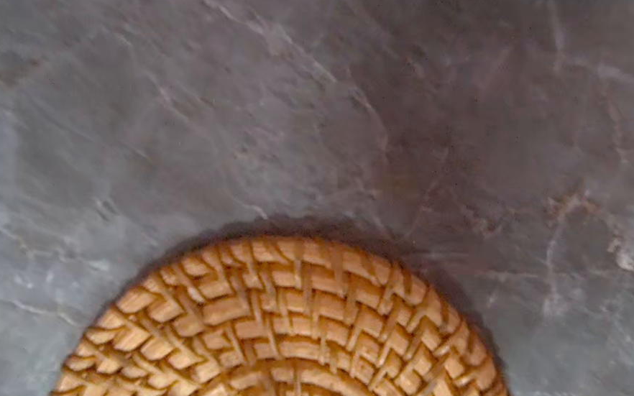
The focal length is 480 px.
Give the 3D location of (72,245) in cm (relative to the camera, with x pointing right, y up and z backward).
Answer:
(-5.1, -1.0, -11.5)

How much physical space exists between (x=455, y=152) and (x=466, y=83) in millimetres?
14

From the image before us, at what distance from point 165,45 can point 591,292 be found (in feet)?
0.352

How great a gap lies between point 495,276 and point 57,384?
10.2cm

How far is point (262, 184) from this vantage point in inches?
4.29

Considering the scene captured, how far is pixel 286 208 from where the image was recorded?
0.359 ft

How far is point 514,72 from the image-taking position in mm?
100

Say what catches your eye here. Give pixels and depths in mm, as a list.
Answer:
- woven tan coaster [279, 371]: 110 mm

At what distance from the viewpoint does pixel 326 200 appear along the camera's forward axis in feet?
0.355

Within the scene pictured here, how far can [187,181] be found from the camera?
0.361 ft

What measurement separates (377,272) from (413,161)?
2.4 centimetres

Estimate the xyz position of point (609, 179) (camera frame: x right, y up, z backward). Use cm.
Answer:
(6.6, 0.4, -10.2)

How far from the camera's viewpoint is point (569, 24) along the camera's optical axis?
0.098 meters

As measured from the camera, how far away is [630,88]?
9.8 centimetres

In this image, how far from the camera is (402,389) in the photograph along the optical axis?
0.108 m
